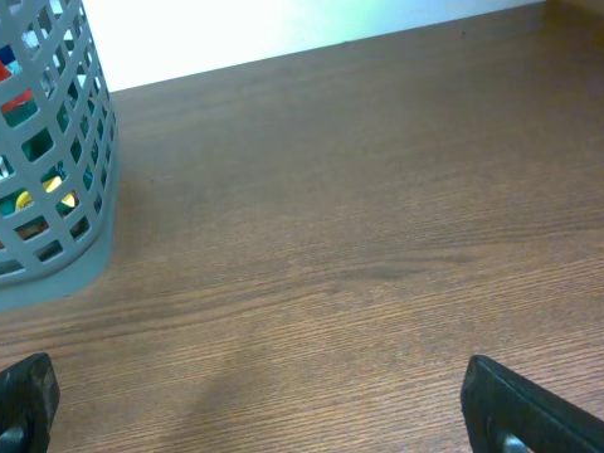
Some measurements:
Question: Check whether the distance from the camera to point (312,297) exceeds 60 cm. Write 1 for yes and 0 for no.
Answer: 0

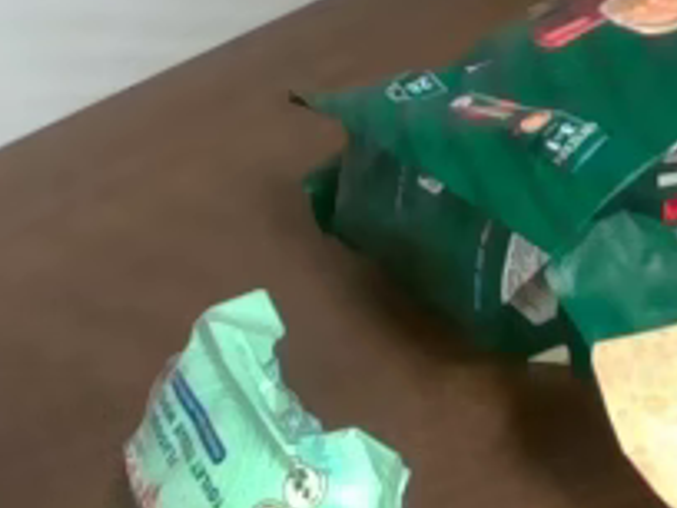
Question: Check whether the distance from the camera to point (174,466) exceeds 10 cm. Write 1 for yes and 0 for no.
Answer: 1

